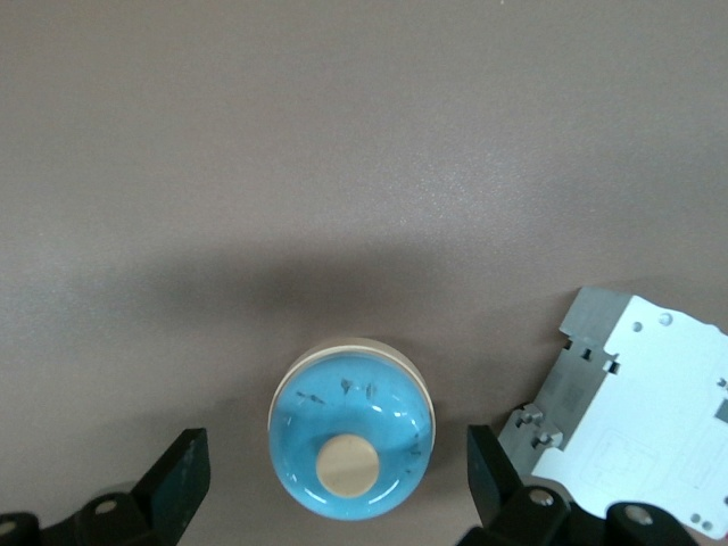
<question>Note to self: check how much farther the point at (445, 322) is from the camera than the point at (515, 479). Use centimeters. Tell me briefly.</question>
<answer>It's 6.0 centimeters deeper.</answer>
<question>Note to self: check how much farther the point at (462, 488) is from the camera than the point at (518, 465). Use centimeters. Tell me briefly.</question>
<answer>It's 2.6 centimeters deeper.</answer>
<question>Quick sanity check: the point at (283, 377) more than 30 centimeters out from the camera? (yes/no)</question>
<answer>no</answer>
